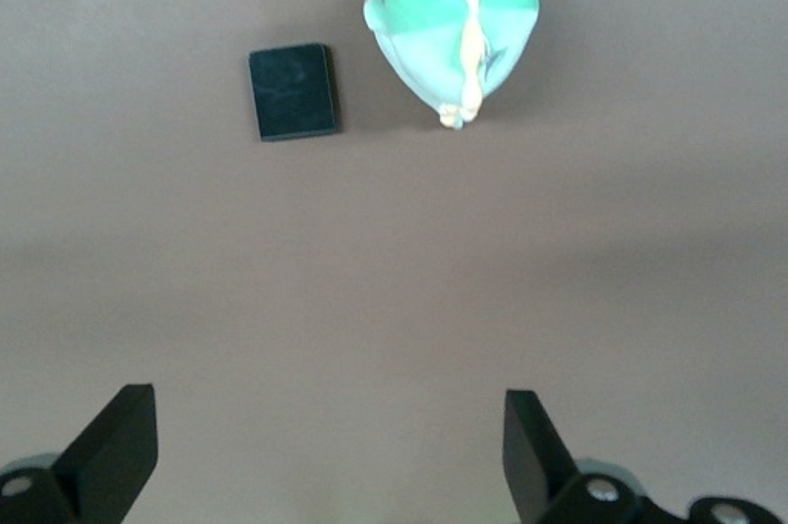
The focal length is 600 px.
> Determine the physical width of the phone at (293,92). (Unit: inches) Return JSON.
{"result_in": 3.1}
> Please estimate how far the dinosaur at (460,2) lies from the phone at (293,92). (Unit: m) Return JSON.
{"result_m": 0.225}
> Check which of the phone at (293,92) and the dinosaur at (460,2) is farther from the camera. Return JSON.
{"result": "phone"}
